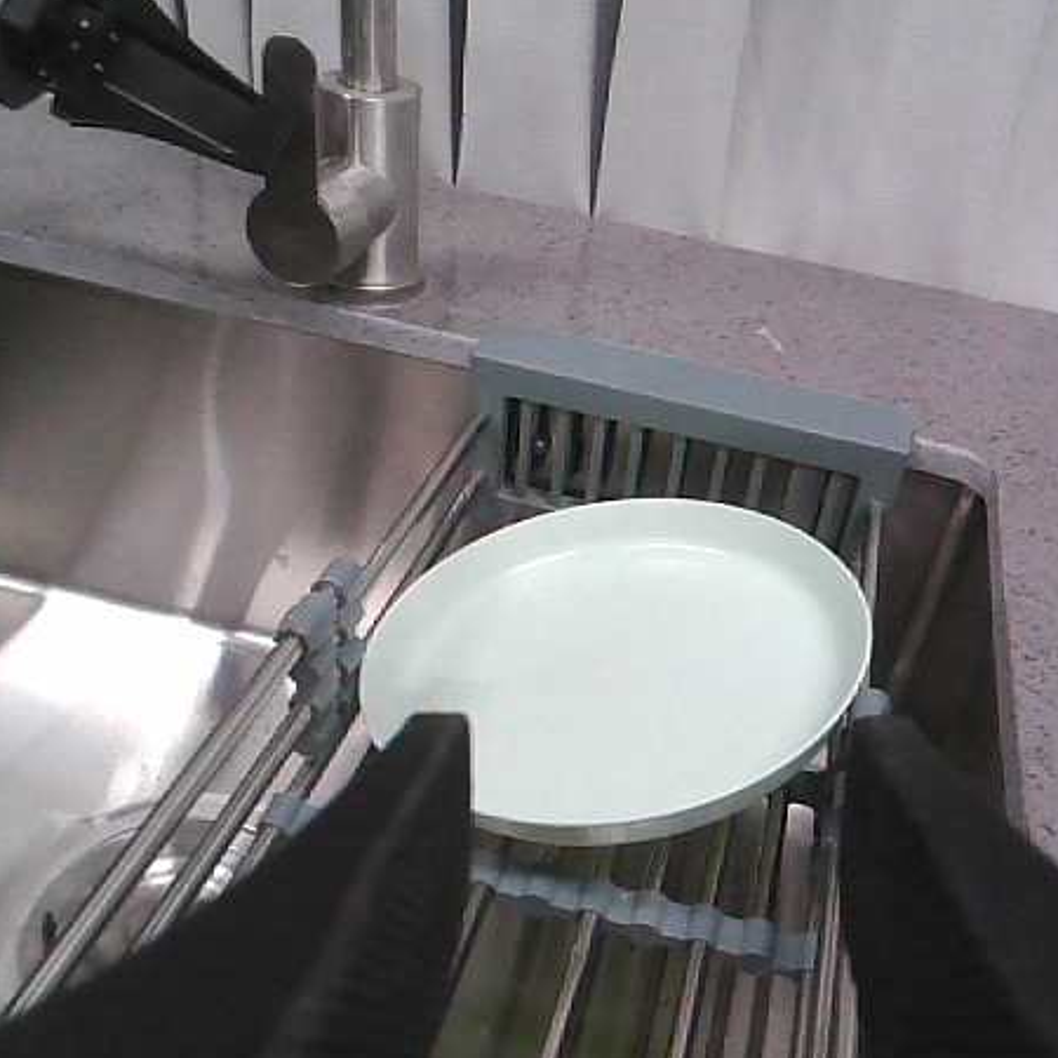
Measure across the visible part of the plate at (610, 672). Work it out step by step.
True span ~ 17.7 cm
Edge pixels: (367, 718), (869, 624)
Span in the image = sqrt((869 - 367)**2 + (718 - 624)**2) = 511 px
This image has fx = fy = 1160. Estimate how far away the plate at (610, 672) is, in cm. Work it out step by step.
Distance from the camera = focal length * true span / span in the image = 1160 * 17.7 / 511 = 40.2 cm
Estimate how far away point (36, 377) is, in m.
0.561
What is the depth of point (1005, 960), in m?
0.081
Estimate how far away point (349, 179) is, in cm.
49.2
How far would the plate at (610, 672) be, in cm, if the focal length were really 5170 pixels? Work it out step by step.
Distance from the camera = focal length * true span / span in the image = 5170 * 17.7 / 511 = 179.1 cm
